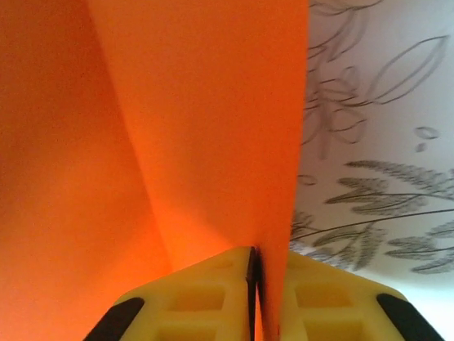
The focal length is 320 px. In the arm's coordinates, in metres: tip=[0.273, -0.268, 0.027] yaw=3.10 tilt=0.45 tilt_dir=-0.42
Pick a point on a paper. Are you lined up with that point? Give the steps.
Paper: pixel (403, 198)
Spot straight below the gripper: (259, 261)
Error right in the image ≈ 0.036 m
Error up in the image ≈ 0.022 m
Image right, in the arm's axes = (cos(yaw), sin(yaw)) = (cos(3.10), sin(3.10)) = (-0.999, 0.042)
Image up, in the arm's axes = (-sin(yaw), cos(yaw)) = (-0.042, -0.999)
Move = error right × image right + error up × image up = 0.036 × (-0.999, 0.042) + 0.022 × (-0.042, -0.999) = (-0.037, -0.020) m
Target = tip + move = (0.273, -0.268) + (-0.037, -0.020) = (0.236, -0.288) m
Distance to move = √((-0.037)² + (-0.020)²) = 0.042 m
Lined up (within 0.02 m)? 0.042 ≥ 0.02, so no
